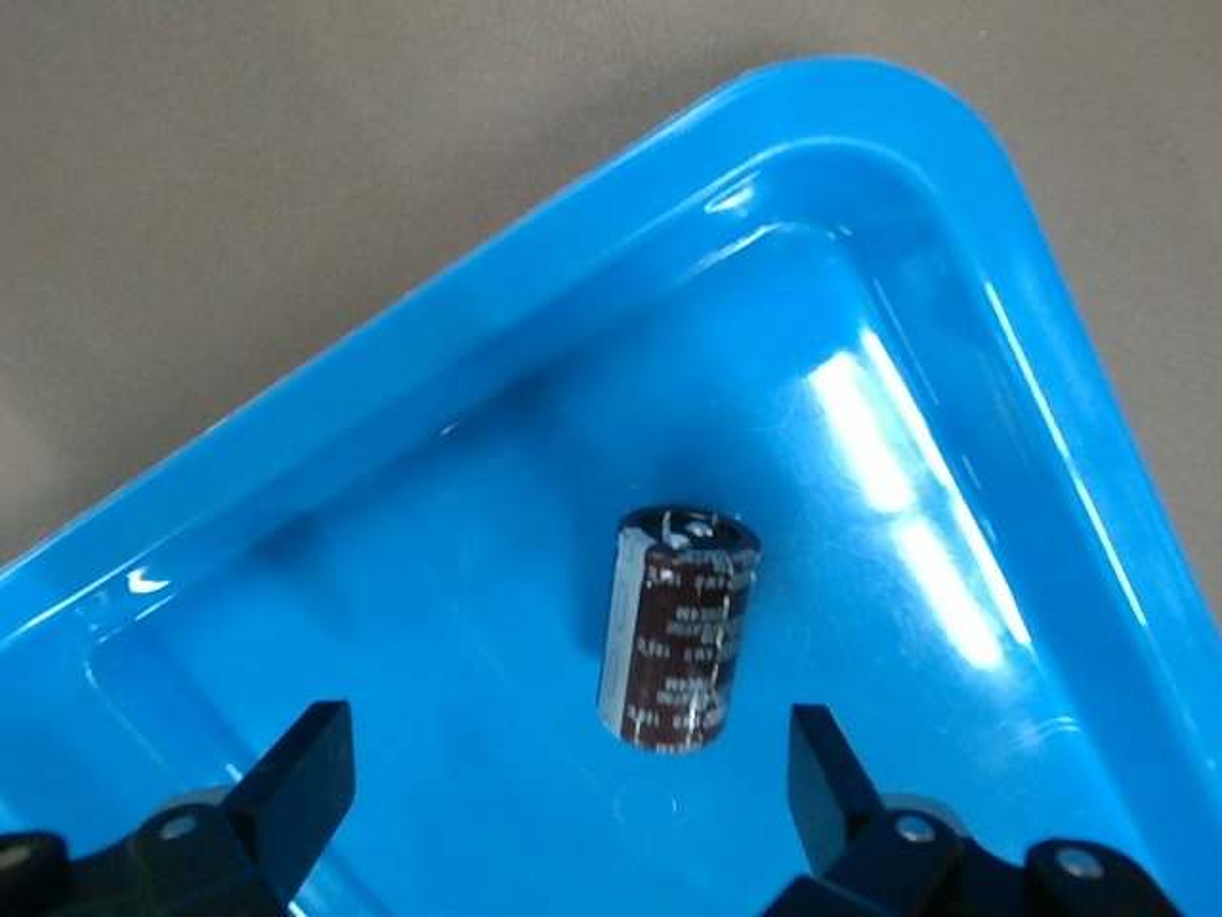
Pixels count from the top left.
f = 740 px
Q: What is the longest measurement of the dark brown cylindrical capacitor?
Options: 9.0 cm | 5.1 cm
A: 5.1 cm
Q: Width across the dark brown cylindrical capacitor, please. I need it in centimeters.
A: 2.6 cm
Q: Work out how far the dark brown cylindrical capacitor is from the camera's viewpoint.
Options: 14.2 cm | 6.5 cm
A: 14.2 cm
